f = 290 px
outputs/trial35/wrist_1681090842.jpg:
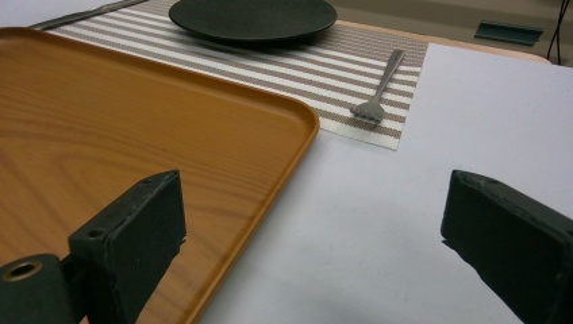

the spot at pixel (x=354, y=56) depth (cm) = 33.1
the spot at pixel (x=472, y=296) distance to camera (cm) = 13.4
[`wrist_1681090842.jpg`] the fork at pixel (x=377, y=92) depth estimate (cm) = 26.5
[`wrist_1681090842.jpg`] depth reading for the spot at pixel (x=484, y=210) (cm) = 7.9
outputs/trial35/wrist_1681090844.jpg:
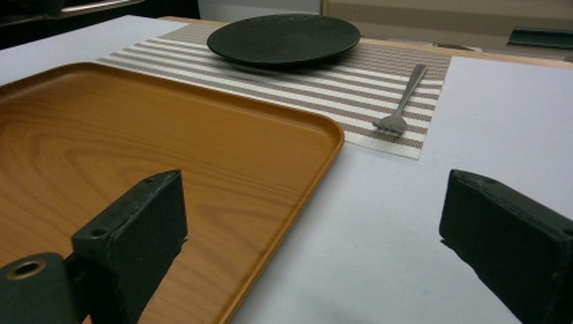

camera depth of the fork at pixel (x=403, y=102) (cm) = 28.4
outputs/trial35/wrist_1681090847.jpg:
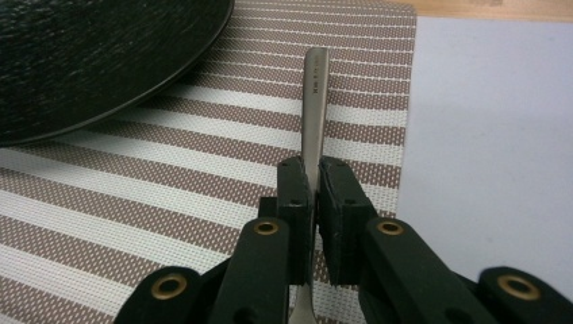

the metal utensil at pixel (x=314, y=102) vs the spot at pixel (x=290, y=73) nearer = metal utensil at pixel (x=314, y=102)
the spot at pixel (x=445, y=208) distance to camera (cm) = 12.1
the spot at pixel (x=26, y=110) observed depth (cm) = 16.5
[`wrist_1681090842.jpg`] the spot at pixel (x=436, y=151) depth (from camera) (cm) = 21.1
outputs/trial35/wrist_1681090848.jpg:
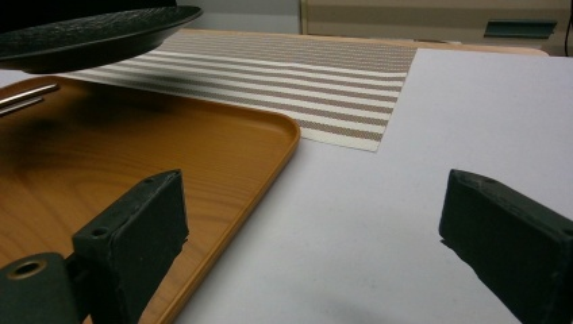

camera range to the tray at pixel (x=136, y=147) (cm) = 24.3
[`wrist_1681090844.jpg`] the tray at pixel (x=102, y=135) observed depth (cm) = 25.8
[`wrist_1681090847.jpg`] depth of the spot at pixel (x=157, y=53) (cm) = 18.6
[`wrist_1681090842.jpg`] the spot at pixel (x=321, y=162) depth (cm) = 19.7
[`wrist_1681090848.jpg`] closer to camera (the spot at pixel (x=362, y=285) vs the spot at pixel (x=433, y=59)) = spot at pixel (x=362, y=285)
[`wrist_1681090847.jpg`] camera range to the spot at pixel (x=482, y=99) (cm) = 15.2
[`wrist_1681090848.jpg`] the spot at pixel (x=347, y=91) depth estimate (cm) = 30.1
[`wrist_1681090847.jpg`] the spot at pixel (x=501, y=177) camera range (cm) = 12.6
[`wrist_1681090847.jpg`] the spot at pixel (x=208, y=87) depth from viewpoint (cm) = 17.8
